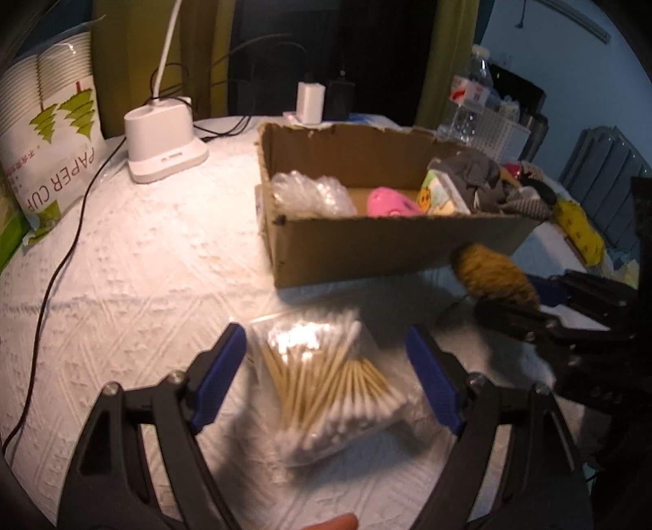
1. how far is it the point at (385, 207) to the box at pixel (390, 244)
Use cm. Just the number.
5
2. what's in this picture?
A black gripper with blue pads reaches toward a clear bag of cotton swabs on a white-covered table, with an open cardboard box, paper cups and a second gripper arm around it.
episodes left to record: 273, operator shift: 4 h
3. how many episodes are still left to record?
273 episodes
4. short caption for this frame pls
Gripper over bagged cotton swabs
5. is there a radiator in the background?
Yes, there's one against the wall on the right.
